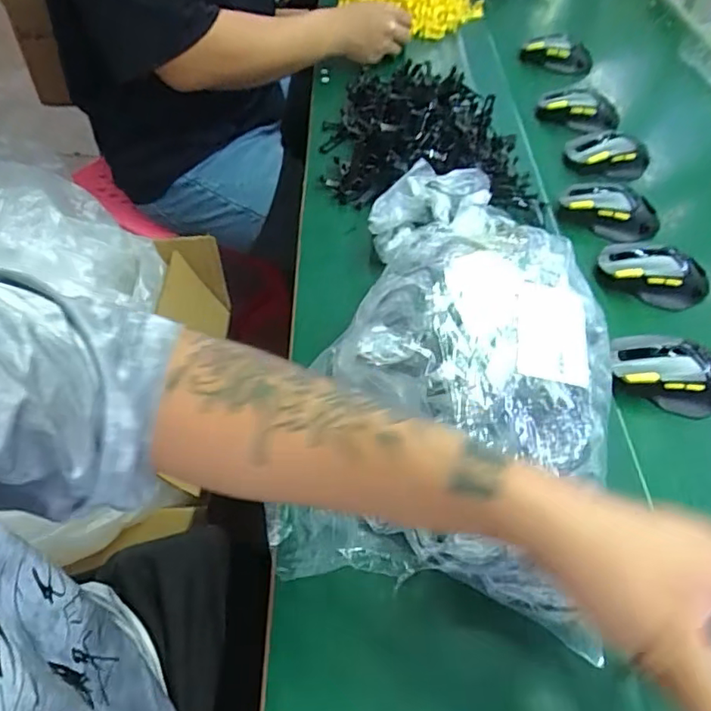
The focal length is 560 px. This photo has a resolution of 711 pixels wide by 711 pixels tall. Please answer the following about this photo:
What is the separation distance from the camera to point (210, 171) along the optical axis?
2.872 feet

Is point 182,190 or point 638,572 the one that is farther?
point 182,190

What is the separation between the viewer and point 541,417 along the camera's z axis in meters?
0.369

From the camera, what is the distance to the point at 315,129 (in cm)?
76.4

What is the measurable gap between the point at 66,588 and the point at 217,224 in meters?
0.708

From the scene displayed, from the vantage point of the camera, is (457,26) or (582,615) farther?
(457,26)

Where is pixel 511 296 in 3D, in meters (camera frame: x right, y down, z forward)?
(0.110, -0.042, 0.394)

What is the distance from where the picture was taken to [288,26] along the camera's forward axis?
0.749 m

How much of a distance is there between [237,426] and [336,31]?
681 millimetres

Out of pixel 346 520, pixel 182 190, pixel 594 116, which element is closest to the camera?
pixel 346 520

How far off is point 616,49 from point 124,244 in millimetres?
1149

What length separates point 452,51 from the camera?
827 millimetres

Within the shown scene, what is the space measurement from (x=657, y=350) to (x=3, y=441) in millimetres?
500

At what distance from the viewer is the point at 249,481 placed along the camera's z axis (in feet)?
1.048

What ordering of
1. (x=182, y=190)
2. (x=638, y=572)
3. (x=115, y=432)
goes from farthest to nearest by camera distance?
(x=182, y=190), (x=115, y=432), (x=638, y=572)

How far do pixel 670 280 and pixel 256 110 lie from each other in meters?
0.641

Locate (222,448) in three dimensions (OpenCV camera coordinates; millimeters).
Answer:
(-74, 52, 311)

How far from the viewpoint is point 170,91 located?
75.2 cm

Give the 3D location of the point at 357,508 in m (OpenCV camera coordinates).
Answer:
(0.001, 0.084, 0.308)

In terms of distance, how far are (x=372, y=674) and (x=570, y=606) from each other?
0.142 meters

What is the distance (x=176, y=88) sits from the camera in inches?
29.74

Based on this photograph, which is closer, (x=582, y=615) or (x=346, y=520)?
(x=582, y=615)

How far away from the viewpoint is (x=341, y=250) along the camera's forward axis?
0.634 meters
